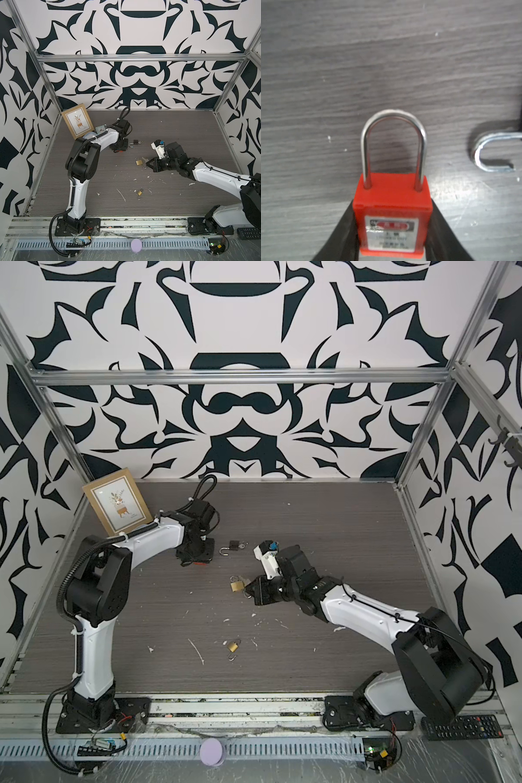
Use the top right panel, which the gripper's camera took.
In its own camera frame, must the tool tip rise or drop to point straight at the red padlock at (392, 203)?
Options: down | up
up

